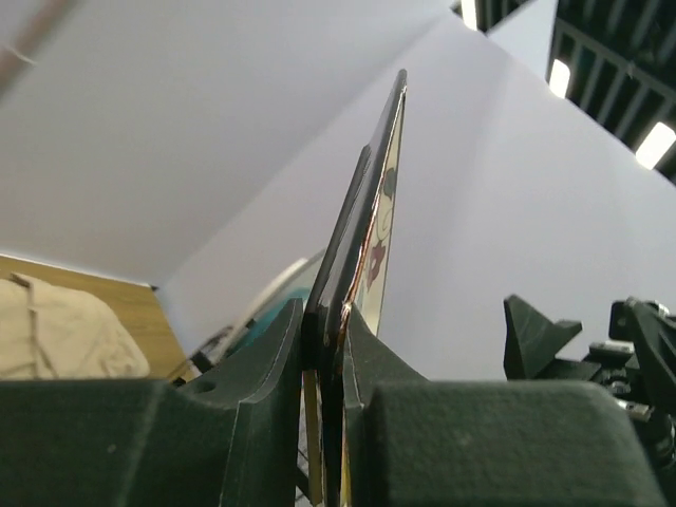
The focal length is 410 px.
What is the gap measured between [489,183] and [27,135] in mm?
780

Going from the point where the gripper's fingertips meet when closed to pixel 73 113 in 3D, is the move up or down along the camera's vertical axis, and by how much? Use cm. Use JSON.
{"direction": "up", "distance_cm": 23.5}

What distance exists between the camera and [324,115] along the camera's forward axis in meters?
0.936

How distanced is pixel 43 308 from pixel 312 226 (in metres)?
0.514

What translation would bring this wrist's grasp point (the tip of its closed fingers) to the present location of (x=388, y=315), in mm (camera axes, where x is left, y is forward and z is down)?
(-101, 679, 95)

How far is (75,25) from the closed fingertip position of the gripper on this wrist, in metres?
0.608

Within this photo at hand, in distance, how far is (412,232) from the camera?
84.4 cm

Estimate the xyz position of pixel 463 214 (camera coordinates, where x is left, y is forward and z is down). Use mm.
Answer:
(-242, 817, -86)

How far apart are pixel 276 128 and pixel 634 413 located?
30.63 inches

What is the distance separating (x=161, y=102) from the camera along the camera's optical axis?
68.0cm

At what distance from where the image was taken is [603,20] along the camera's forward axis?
124.80 inches

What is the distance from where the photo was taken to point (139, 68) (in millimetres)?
620

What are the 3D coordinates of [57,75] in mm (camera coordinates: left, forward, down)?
(391, 564, -252)

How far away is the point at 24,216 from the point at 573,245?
945mm

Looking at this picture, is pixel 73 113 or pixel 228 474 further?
pixel 73 113

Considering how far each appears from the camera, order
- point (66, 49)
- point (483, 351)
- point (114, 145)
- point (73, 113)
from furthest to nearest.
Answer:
1. point (483, 351)
2. point (114, 145)
3. point (73, 113)
4. point (66, 49)

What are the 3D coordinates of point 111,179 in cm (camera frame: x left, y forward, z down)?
(40.6, 72.7, -14.1)

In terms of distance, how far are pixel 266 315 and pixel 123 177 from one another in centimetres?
43.3

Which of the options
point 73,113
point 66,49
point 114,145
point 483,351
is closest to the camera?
point 66,49

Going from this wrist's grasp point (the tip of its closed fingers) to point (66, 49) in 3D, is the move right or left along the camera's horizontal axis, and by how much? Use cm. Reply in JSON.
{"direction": "left", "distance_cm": 36.1}

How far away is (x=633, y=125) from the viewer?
3.427 metres

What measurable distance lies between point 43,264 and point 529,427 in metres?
0.925

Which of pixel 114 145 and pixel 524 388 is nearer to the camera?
pixel 524 388

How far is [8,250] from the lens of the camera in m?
0.707

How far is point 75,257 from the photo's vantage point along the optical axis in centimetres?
80.2

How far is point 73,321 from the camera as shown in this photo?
0.658 metres

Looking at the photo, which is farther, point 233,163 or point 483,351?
point 233,163
